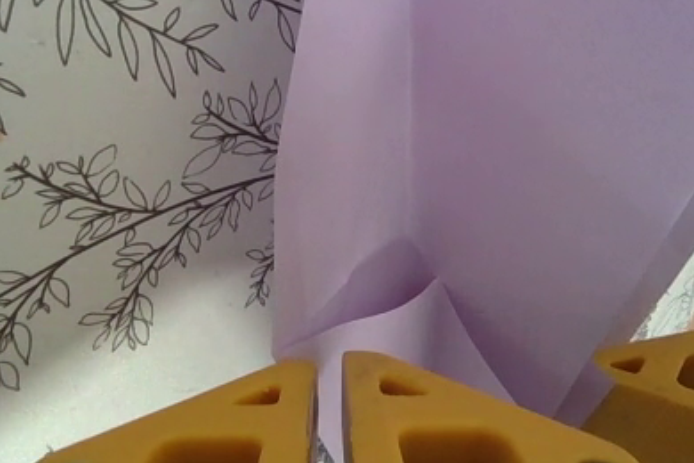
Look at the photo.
The lilac paper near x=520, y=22, left or right of the fingertips, and how much? In cm, please. Just the number. Positive means left.
-2.9

How far does the hand need to go straight ahead to be even with the lilac paper? In cm, please. Just the number.
3.4

